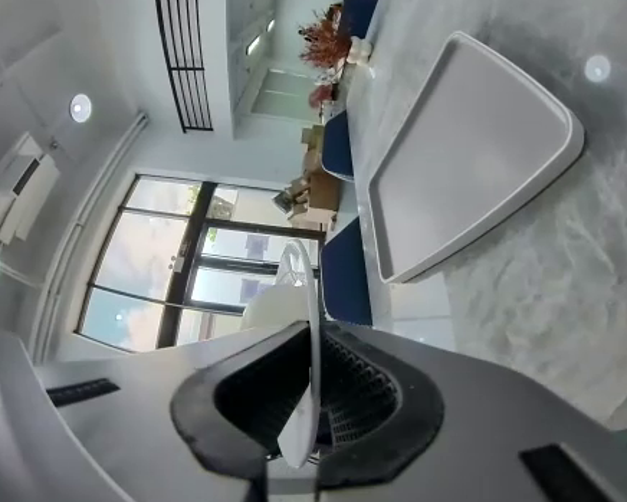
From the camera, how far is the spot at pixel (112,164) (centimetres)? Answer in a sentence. The distance between the lens and the spot at pixel (112,164) is 317.4 cm.
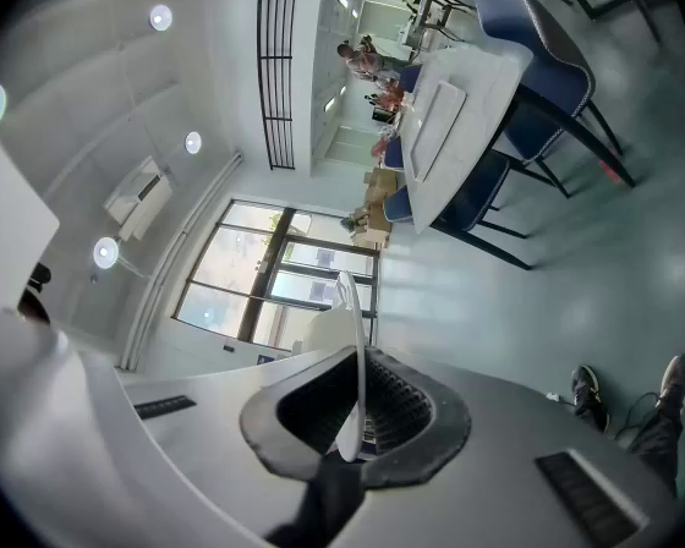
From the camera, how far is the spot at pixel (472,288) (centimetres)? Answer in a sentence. The distance between the lens and the spot at pixel (472,288) is 117.1 cm.
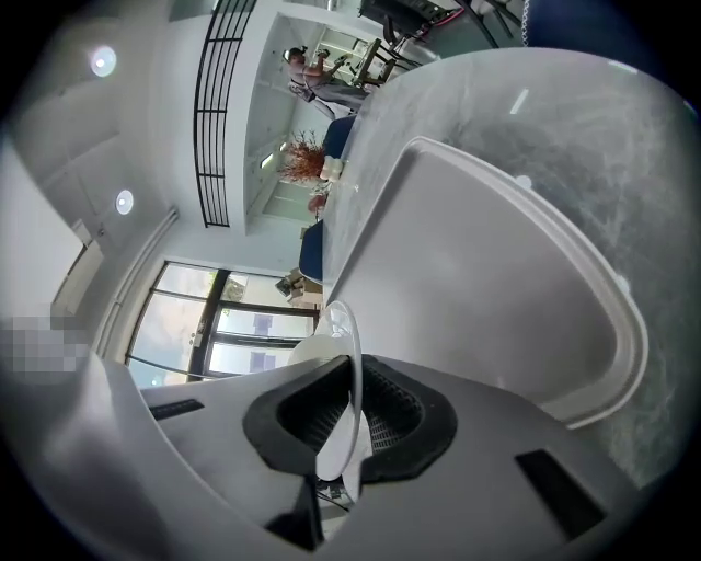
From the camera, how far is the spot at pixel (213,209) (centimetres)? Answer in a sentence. The distance between the lens and the spot at pixel (213,209) is 350.7 cm.
